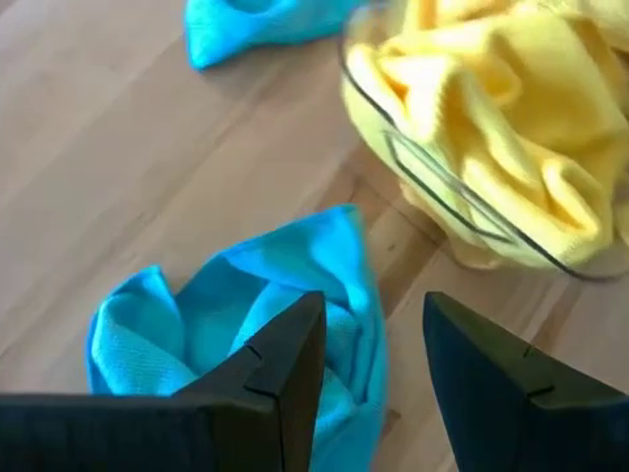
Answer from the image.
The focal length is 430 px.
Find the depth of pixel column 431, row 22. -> 0.216 meters.
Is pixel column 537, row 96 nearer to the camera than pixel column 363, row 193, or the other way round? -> Pixel column 537, row 96.
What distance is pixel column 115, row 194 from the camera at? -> 0.268 meters.
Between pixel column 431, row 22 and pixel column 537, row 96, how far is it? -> 0.067 meters.
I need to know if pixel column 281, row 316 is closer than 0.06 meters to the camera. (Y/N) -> N.
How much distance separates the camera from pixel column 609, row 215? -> 0.192 meters.
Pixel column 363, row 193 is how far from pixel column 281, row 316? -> 0.203 meters.
